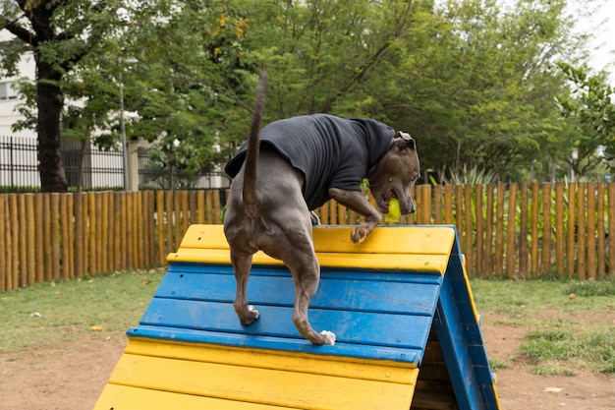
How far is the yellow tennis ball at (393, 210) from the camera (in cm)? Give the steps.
Edges: (396, 198), (389, 223)
Real span ~ 16.2 cm
Span in the image = sqrt((396 - 389)**2 + (223 - 198)**2) = 26 px
Focal length ~ 650 px
Distance = focal length * real span / span in the image = 650 * 16.2 / 26 = 405.0 cm
